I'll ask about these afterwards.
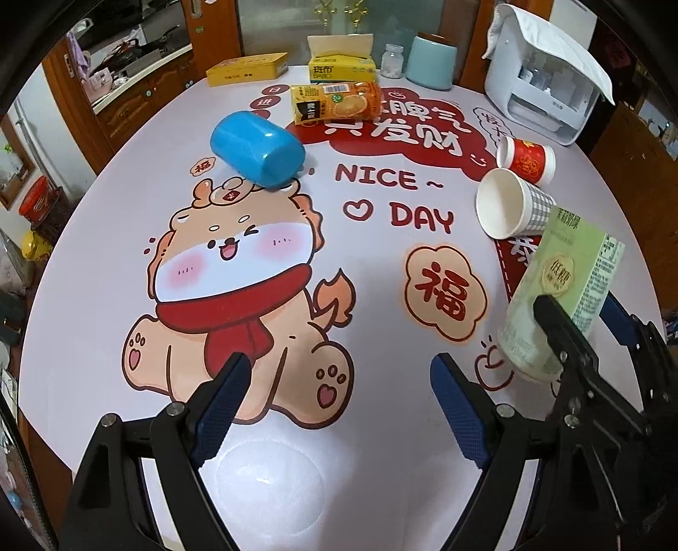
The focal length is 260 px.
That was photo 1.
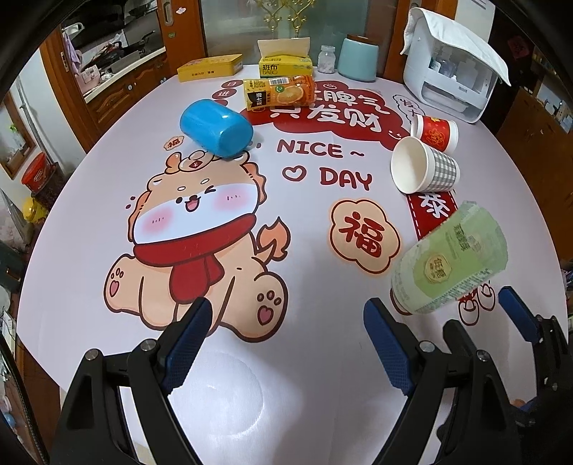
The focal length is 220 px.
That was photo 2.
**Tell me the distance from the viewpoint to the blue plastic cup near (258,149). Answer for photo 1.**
Around 215 millimetres

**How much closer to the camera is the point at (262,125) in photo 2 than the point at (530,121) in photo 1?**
66 millimetres

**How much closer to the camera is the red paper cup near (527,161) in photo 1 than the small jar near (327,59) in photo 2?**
190 millimetres

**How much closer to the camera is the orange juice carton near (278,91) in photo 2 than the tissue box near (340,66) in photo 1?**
67 millimetres

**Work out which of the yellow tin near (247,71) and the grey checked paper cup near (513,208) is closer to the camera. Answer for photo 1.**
The grey checked paper cup

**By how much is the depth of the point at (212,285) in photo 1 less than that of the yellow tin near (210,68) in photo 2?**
237 millimetres

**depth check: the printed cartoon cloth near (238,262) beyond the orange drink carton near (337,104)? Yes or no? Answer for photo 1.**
No

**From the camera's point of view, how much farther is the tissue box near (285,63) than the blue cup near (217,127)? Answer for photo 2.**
Around 170 millimetres

